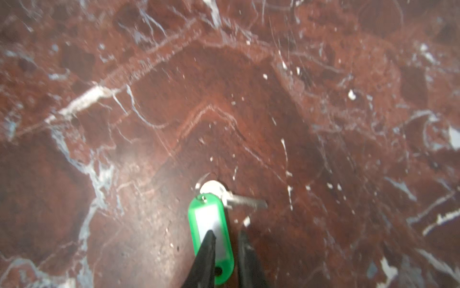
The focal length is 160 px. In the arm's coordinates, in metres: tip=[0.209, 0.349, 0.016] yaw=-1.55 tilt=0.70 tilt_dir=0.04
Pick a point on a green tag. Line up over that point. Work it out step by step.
Green tag: pixel (206, 214)
Where the gripper would land: (222, 236)
Gap right in the image ~ -0.010 m
Gap up in the image ~ 0.012 m
Image right, in the arm's axes = (cos(yaw), sin(yaw)) = (cos(-1.55), sin(-1.55)) = (0.021, -1.000)
Image up, in the arm's axes = (-sin(yaw), cos(yaw)) = (1.000, 0.021)
Move = gap right * image right + gap up * image up = -0.010 * (0.021, -1.000) + 0.012 * (1.000, 0.021) = (0.012, 0.010) m
Target = tip + move = (0.209, 0.349) + (0.012, 0.010) = (0.221, 0.359) m
Distance to move = sqrt(0.012**2 + 0.010**2) = 0.016 m
Lined up to begin with (within 0.02 m)? 0.016 < 0.02, so yes
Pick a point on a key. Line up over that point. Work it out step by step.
Key: pixel (213, 186)
Where the gripper would land: (222, 236)
Gap right in the image ~ -0.006 m
Gap up in the image ~ 0.027 m
Image right, in the arm's axes = (cos(yaw), sin(yaw)) = (cos(-1.55), sin(-1.55)) = (0.021, -1.000)
Image up, in the arm's axes = (-sin(yaw), cos(yaw)) = (1.000, 0.021)
Move = gap right * image right + gap up * image up = -0.006 * (0.021, -1.000) + 0.027 * (1.000, 0.021) = (0.027, 0.007) m
Target = tip + move = (0.209, 0.349) + (0.027, 0.007) = (0.236, 0.356) m
Distance to move = sqrt(0.027**2 + 0.007**2) = 0.028 m
Lined up to begin with (within 0.02 m)? 0.028 >= 0.02, so no
